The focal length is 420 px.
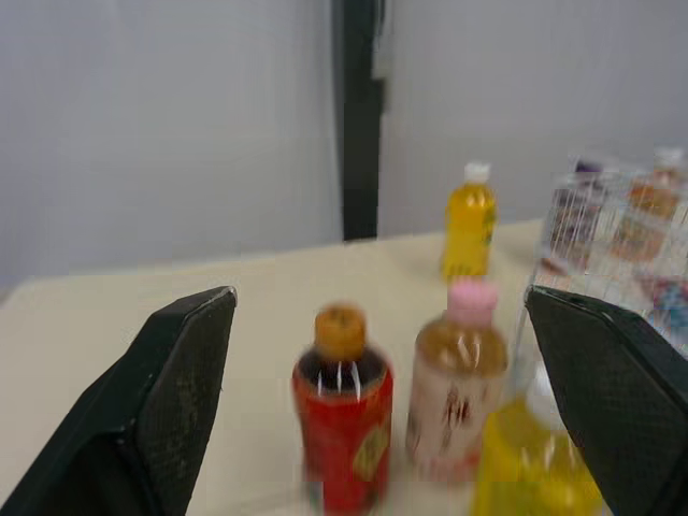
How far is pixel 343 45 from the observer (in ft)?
2.207

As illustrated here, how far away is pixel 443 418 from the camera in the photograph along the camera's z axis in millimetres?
275

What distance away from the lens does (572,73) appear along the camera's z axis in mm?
808

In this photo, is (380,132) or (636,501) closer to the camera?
(636,501)

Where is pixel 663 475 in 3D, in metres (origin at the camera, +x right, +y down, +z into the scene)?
(0.046, 0.032, 0.061)

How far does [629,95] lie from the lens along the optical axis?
0.853 metres

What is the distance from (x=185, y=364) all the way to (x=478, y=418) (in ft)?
0.805

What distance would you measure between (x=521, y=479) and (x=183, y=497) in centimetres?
18.0

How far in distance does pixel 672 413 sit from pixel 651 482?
0.012 m

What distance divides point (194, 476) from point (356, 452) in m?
0.195

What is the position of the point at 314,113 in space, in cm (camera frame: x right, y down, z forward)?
(-5.5, -25.3, 73.5)

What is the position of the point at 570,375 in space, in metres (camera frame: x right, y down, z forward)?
(0.045, 0.024, 0.084)

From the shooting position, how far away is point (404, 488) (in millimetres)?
304

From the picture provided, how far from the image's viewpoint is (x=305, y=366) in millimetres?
251

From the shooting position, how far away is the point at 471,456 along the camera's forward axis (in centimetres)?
28.8

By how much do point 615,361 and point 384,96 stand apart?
733 mm

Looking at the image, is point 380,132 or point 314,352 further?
point 380,132

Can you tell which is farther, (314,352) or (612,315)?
(314,352)

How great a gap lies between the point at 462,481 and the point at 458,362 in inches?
4.11

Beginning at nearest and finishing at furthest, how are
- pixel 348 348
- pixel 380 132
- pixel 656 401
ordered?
pixel 656 401 < pixel 348 348 < pixel 380 132

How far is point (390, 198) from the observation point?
838 millimetres

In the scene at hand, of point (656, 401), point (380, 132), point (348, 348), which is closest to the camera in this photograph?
point (656, 401)

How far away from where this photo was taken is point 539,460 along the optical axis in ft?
0.634
